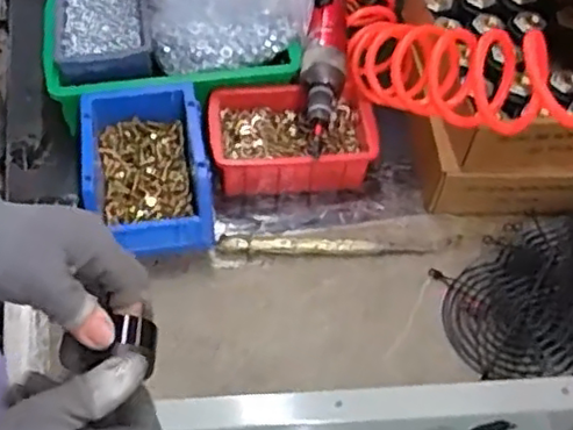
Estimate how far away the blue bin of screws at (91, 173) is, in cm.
64.5
